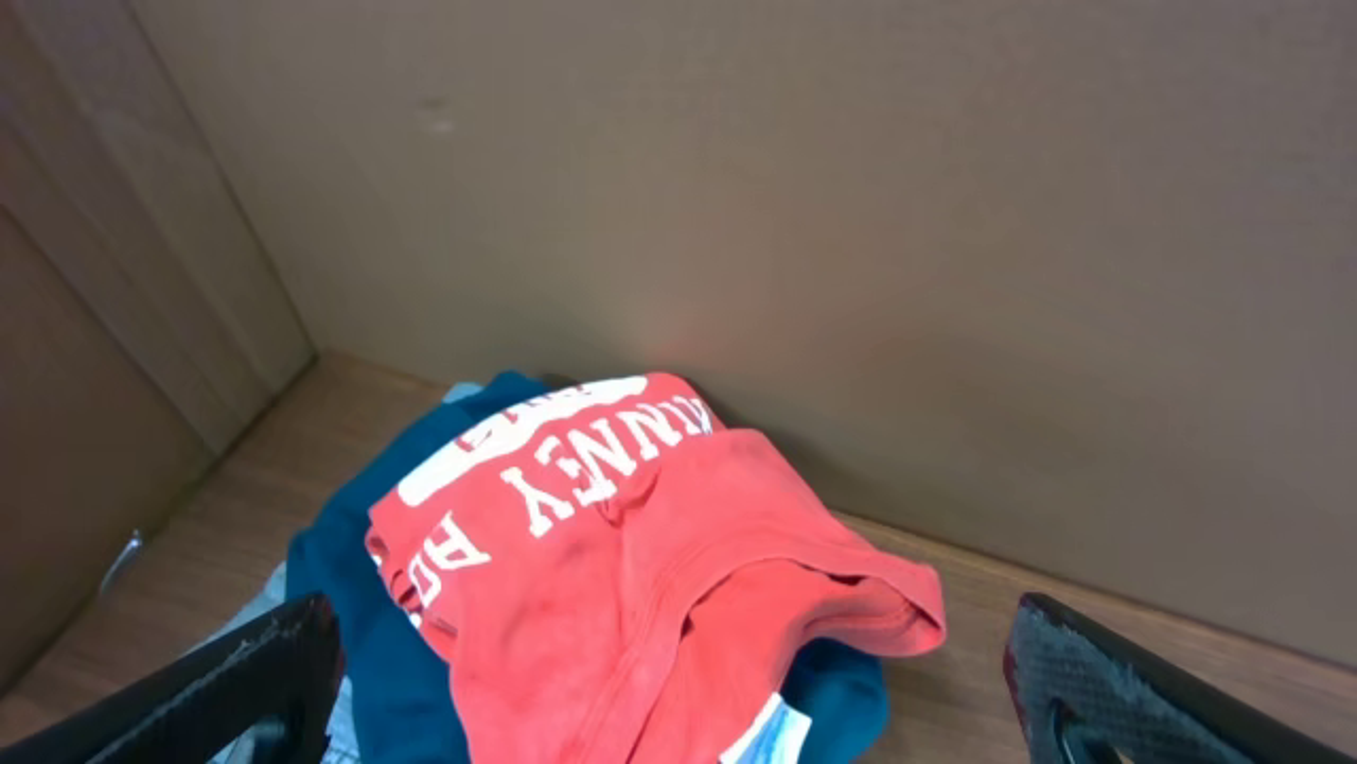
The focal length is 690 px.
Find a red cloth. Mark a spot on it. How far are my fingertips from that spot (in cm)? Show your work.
Where the fingertips would meet: pixel (672, 628), depth ≈ 9.5 cm
Red cloth: pixel (620, 563), depth ≈ 30.9 cm
Forward = object depth - fingertip depth = 30.9 - 9.5 = 21.4 cm
Right of the fingertips ≈ -2.6 cm
Down from the fingertips ≈ 4.7 cm
Total distance = sqrt(forward^2 + right^2 + down^2) = sqrt(21.4^2 + (-2.6)^2 + 4.7^2) = 22.1 cm
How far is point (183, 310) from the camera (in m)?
0.45
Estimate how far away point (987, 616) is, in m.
0.43
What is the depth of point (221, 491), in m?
0.49
